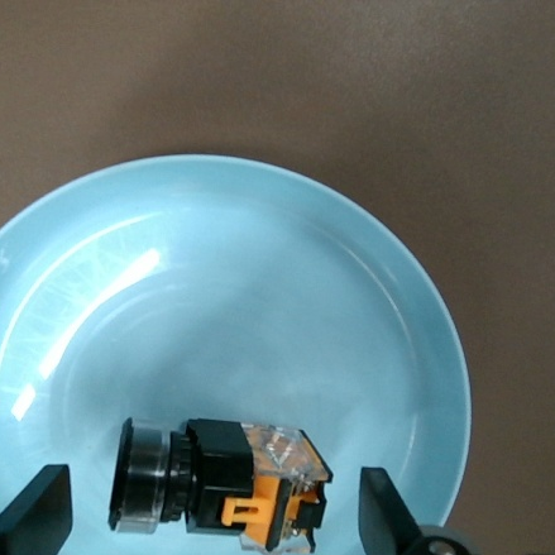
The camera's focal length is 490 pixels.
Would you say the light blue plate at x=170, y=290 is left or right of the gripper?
left
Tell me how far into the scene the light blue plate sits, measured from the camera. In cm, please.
16.6 cm
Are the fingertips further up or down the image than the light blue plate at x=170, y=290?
down
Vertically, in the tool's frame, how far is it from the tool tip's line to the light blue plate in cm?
up: 6.8 cm
